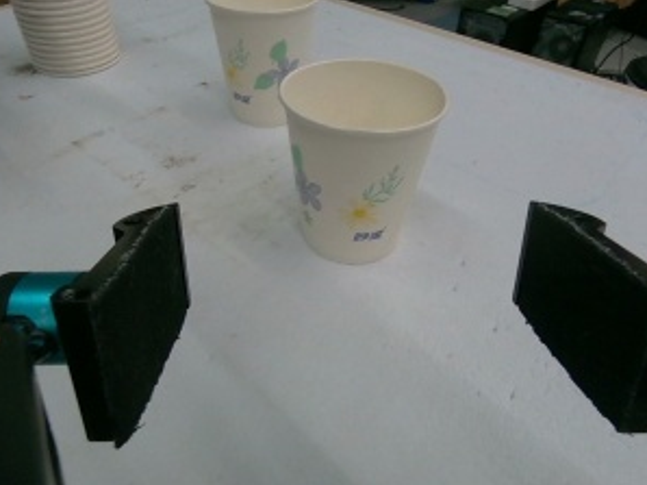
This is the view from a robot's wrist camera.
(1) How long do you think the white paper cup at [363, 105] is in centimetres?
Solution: 9.7 cm
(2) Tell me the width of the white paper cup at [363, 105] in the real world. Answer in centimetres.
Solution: 5.7 cm
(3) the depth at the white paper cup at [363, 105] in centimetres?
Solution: 23.5 cm
